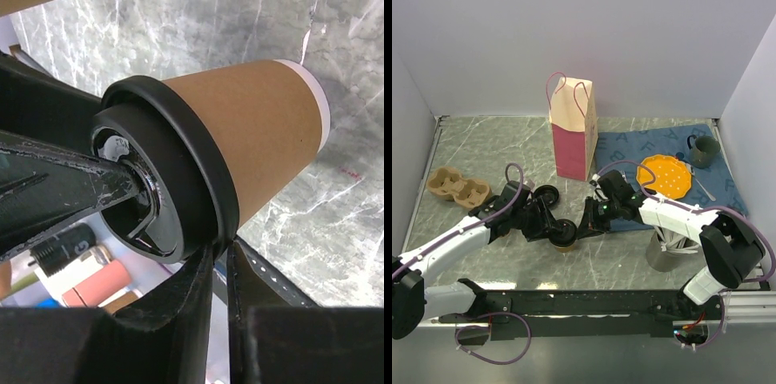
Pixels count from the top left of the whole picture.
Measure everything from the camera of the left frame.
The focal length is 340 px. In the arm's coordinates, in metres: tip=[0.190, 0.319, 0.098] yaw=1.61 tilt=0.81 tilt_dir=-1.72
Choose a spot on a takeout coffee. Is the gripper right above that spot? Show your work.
Takeout coffee: pixel (260, 122)
Where the gripper would land: (338, 165)
Gap right in the image ≈ -0.010 m
Gap up in the image ≈ 0.044 m
Image right, in the arm's axes = (cos(yaw), sin(yaw)) = (cos(1.61), sin(1.61)) = (-0.039, 0.999)
Image up, in the arm's axes = (-sin(yaw), cos(yaw)) = (-0.999, -0.039)
Move = gap right · image right + gap up · image up = -0.010 · (-0.039, 0.999) + 0.044 · (-0.999, -0.039) = (-0.044, -0.012) m
Target = tip + move = (0.190, 0.319) + (-0.044, -0.012) = (0.146, 0.307) m
Distance to move = √((-0.044)² + (-0.012)²) = 0.046 m
Lined up (within 0.02 m)? 0.046 ≥ 0.02, so no
